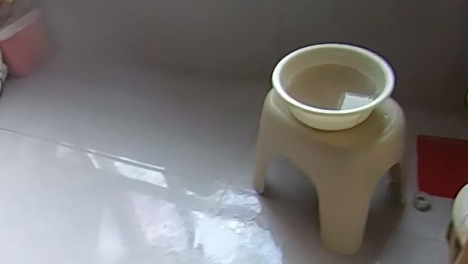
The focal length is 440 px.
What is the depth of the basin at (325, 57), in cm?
90.6
